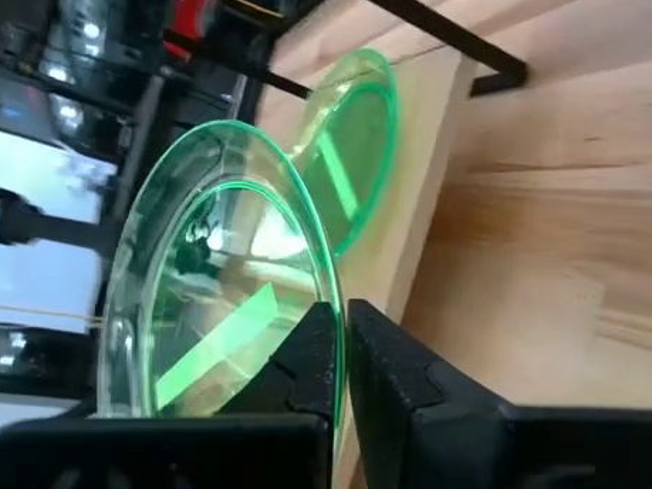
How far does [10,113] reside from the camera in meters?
1.032

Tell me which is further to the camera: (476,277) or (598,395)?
(476,277)

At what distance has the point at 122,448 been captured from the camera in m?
0.034

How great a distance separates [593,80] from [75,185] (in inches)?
130.98

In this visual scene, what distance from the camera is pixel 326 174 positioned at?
0.333 m

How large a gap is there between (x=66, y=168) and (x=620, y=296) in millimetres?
3377

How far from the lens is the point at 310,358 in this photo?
0.075 m

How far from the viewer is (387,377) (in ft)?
0.230

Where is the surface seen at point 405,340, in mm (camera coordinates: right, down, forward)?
(14, 17, 84)

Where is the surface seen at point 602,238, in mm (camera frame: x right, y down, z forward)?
(117, -3, 202)

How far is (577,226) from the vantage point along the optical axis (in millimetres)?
213

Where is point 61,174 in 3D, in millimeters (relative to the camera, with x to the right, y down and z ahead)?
(-1764, -468, 2957)

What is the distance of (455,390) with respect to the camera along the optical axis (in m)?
0.066

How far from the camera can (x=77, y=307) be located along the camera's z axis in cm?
299.7

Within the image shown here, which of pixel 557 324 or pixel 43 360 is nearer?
pixel 557 324

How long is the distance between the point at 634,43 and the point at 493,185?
0.288ft

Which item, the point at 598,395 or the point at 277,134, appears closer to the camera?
the point at 598,395

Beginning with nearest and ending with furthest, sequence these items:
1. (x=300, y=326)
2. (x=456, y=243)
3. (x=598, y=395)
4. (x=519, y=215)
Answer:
(x=300, y=326) < (x=598, y=395) < (x=519, y=215) < (x=456, y=243)

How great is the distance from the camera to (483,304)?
0.248 meters

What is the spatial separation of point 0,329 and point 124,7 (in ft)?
7.611

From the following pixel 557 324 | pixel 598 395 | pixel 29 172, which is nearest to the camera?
pixel 598 395

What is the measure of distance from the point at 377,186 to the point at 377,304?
0.068 m

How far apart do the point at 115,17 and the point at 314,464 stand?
3.662 m
